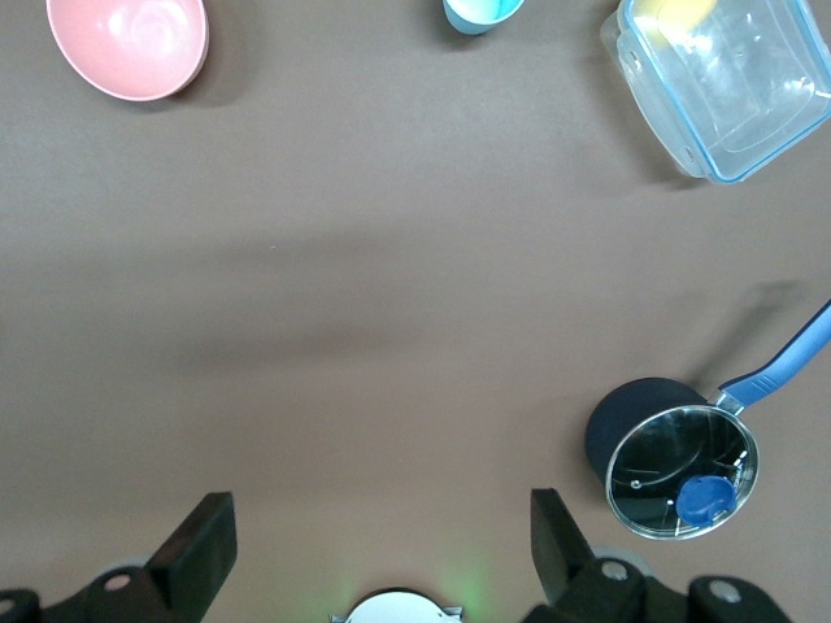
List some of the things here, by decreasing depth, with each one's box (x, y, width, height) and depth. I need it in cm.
blue saucepan with lid: [586, 301, 245, 239]; 58.9 cm
pink bowl: [47, 0, 161, 101]; 47.5 cm
clear plastic container: [602, 0, 229, 183]; 46.9 cm

